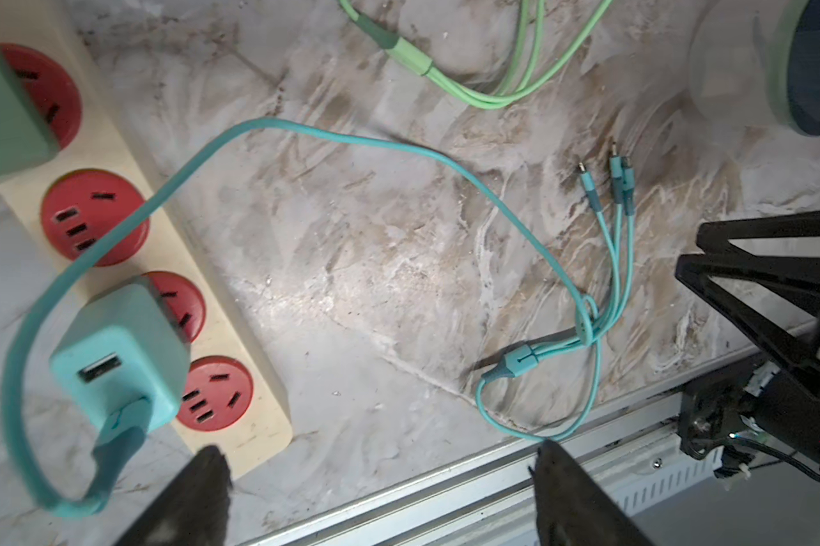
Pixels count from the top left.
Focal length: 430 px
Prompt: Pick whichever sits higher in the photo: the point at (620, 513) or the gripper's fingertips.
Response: The gripper's fingertips.

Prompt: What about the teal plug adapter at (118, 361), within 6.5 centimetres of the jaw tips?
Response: No.

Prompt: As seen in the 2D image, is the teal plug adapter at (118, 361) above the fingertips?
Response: Yes.

